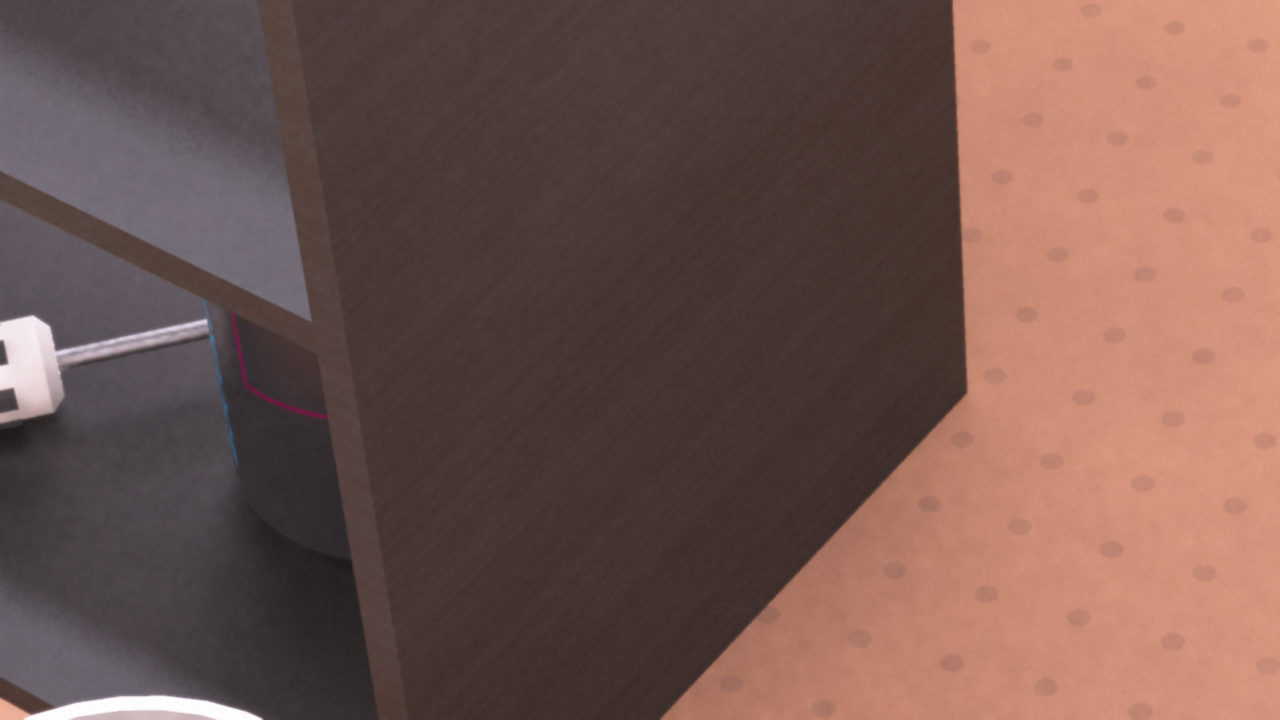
[INFO] depth reading for the point at (x=561, y=531): 35.8 inches.
[INFO] the point at (x=962, y=0) camera range: 44.4 inches.
[INFO] the point at (x=528, y=349) ↔ the point at (x=853, y=227) distance: 4.3 inches.
[INFO] the point at (x=187, y=315) depth: 41.7 inches.
[INFO] lens-to-point at (x=853, y=227) distance: 37.8 inches.
[INFO] the point at (x=791, y=449) distance to camera: 38.4 inches.
[INFO] sensor-to-point at (x=528, y=349) distance: 34.4 inches.
